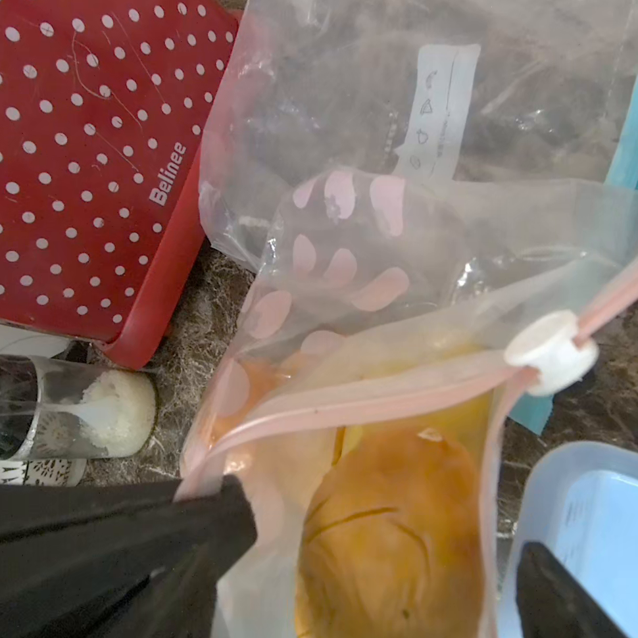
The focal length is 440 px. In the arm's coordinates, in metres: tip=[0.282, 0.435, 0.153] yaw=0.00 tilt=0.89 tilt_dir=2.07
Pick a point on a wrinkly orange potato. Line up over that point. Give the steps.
Wrinkly orange potato: at (389, 581)
Spot straight below the gripper: (375, 566)
Offset right in the image ≈ 0.003 m
Offset up in the image ≈ -0.003 m
Image right, in the arm's axes = (cos(yaw), sin(yaw)) = (cos(0.00), sin(0.00)) = (1.000, 0.000)
Image up, in the arm's axes = (-sin(yaw), cos(yaw)) = (0.000, 1.000)
Move = offset right * image right + offset up * image up = 0.003 * (1.000, 0.000) + (-0.003) * (0.000, 1.000) = (0.003, -0.003) m
Goal = tip + move = (0.282, 0.435) + (0.003, -0.003) = (0.285, 0.432) m
Length of the move = sqrt(0.003^2 + (-0.003)^2) = 0.004 m
Lined up before moving (within 0.02 m)? 0.004 < 0.02, so yes
